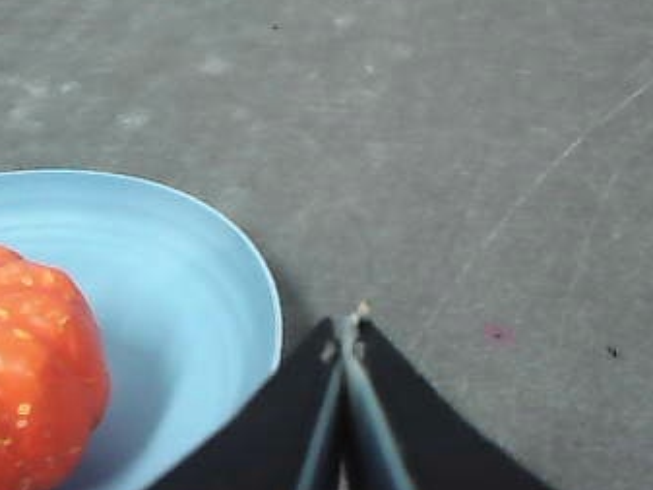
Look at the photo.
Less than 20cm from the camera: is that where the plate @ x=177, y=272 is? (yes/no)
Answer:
No
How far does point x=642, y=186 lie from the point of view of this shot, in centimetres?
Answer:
Roughly 36cm
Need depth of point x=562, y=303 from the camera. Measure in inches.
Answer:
Roughly 12in
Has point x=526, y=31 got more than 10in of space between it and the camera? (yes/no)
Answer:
Yes
